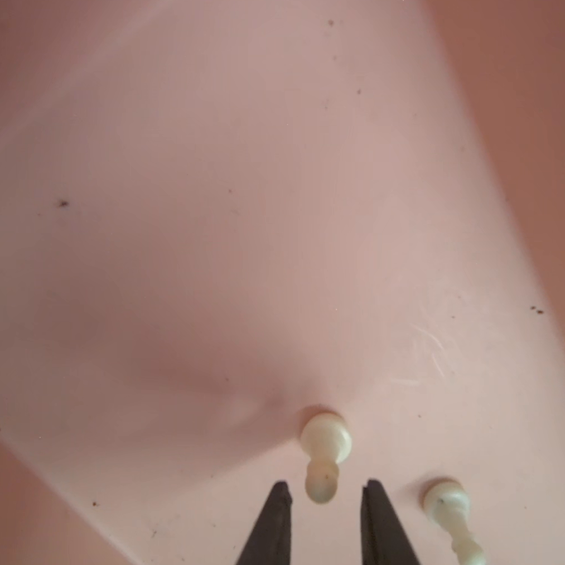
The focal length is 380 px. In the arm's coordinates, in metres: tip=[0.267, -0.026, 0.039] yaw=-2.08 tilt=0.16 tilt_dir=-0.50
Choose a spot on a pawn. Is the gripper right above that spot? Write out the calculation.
Pawn: pixel (325, 433)
Spot straight below the gripper: (318, 491)
Gap right in the picture ~ 0.002 m
Gap up in the picture ~ 0.007 m
Picture right, in the arm's axes = (cos(yaw), sin(yaw)) = (cos(-2.08), sin(-2.08)) = (-0.487, -0.873)
Picture up, in the arm's axes = (-sin(yaw), cos(yaw)) = (0.873, -0.487)
Move = gap right * picture right + gap up * picture up = 0.002 * (-0.487, -0.873) + 0.007 * (0.873, -0.487) = (0.005, -0.005) m
New position = tip + move = (0.267, -0.026) + (0.005, -0.005) = (0.272, -0.031) m
Distance to move = sqrt(0.005**2 + (-0.005)**2) = 0.007 m
Lined up (within 0.02 m)? 0.007 < 0.02, so yes
